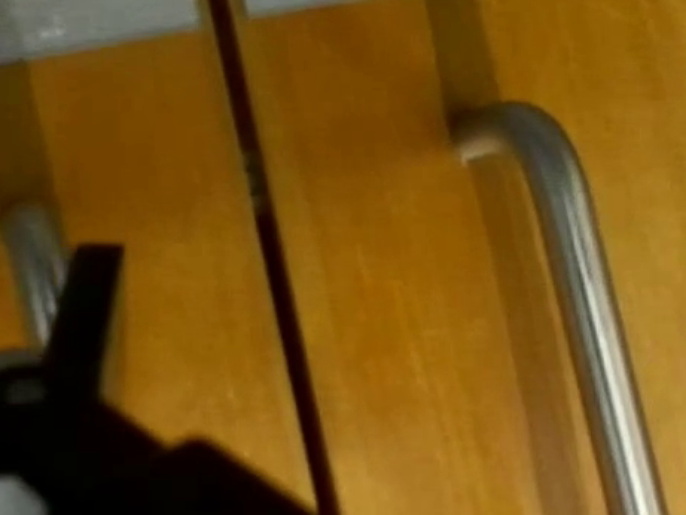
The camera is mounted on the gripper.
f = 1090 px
Ranking the spot at pixel (33, 240) and the spot at pixel (404, 183) by depth, the farther comes out as the spot at pixel (404, 183).
Going straight from the bar at (600, 329) to the spot at pixel (670, 93) covers 6.8 centimetres.
Comparing how far the bar at (600, 329) and the spot at pixel (670, 93) are from the camera, the nearer is the bar at (600, 329).
Measured from the camera, the spot at pixel (139, 265) is 20.2 centimetres away.
From the lens, the spot at pixel (281, 96) is about 21.2 centimetres away.
